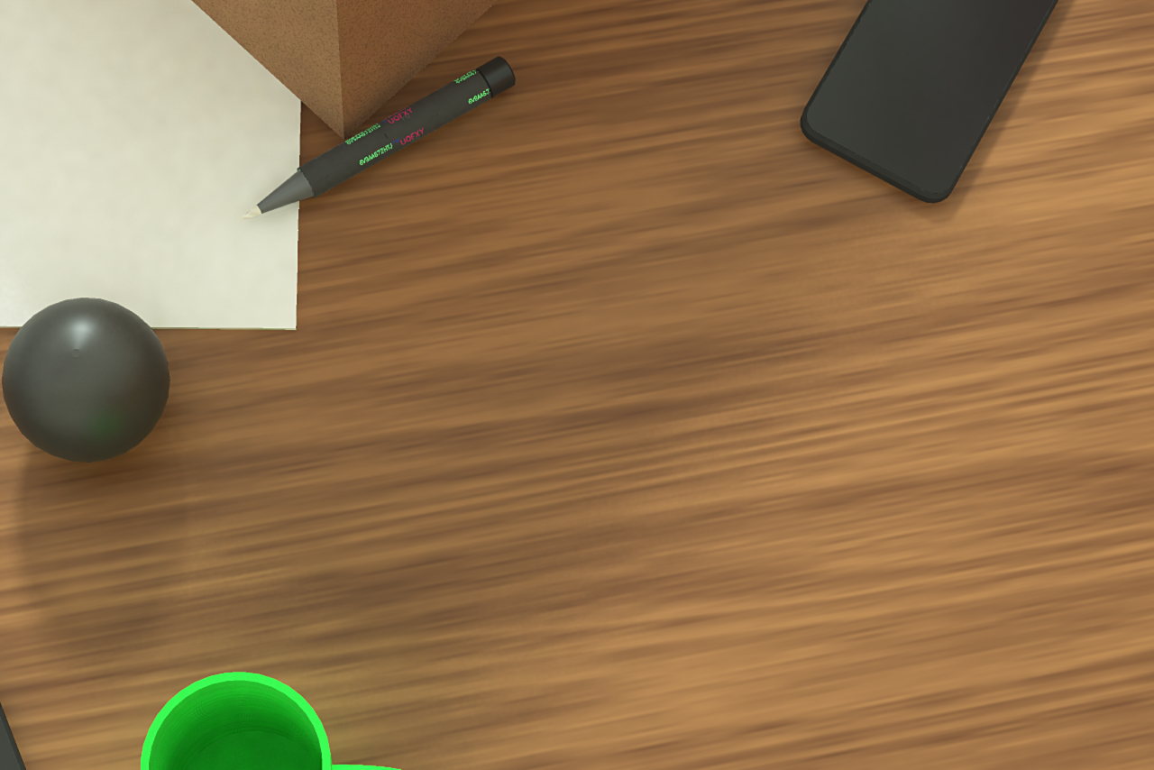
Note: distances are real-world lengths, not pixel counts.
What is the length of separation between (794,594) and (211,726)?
0.808 feet

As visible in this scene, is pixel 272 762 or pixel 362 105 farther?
pixel 362 105

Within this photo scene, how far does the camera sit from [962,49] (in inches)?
42.91

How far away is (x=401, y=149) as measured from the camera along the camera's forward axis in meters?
1.065

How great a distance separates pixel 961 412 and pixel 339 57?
30.4 cm

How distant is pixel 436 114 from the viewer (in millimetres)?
1055

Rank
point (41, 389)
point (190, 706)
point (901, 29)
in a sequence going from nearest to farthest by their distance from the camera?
point (190, 706)
point (41, 389)
point (901, 29)

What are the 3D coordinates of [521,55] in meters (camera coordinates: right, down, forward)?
(-0.025, -0.146, 1.084)

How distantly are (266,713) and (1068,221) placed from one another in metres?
0.414

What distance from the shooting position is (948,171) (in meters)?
1.070

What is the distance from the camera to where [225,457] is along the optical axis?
1016mm

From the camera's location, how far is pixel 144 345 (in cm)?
97.3

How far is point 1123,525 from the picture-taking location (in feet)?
3.389

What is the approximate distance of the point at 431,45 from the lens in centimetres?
106.3

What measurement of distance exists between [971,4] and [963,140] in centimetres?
6.7

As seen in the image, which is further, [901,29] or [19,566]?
[901,29]

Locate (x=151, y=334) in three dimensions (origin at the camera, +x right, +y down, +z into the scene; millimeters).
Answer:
(-171, -20, 982)
